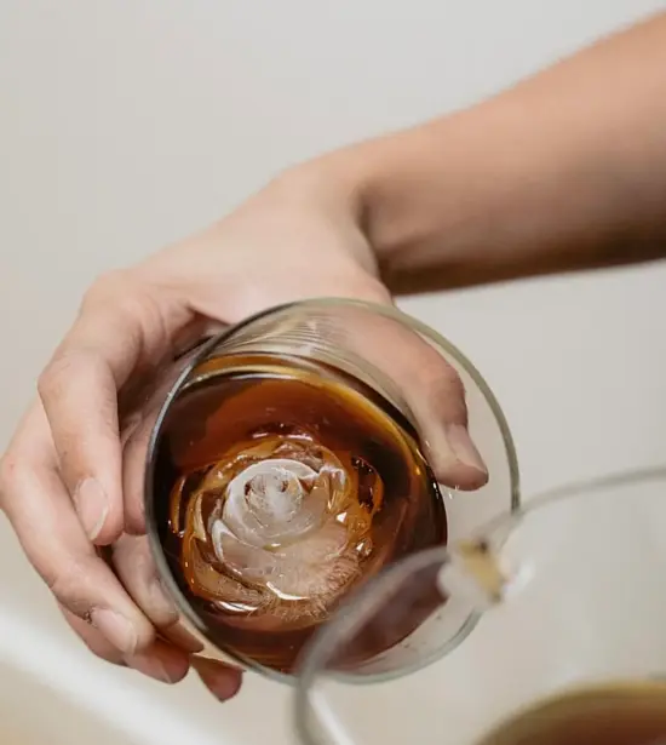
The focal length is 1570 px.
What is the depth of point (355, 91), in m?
0.501
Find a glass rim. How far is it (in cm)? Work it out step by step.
Pixel: (250, 322)
Edge pixels: (148, 529), (453, 344)
Apparent size = √((453 - 148)² + (529 - 344)²) = 357 px
True size ≈ 7.5 cm
Depth = focal length × true size / apparent size = 1570 × 7.5 / 357 = 33.0 cm
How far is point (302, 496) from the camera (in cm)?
36.4
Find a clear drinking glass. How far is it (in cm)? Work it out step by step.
Pixel: (357, 374)
Edge pixels: (158, 560), (448, 342)
Apparent size = √((448 - 158)² + (560 - 342)²) = 363 px
True size ≈ 7.9 cm
Depth = focal length × true size / apparent size = 1570 × 7.9 / 363 = 34.2 cm
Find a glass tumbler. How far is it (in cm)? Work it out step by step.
Pixel: (298, 465)
Edge pixels: (164, 632), (451, 345)
Apparent size = √((451 - 164)² + (632 - 345)²) = 406 px
True size ≈ 9.0 cm
Depth = focal length × true size / apparent size = 1570 × 9.0 / 406 = 34.8 cm
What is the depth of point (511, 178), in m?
0.430
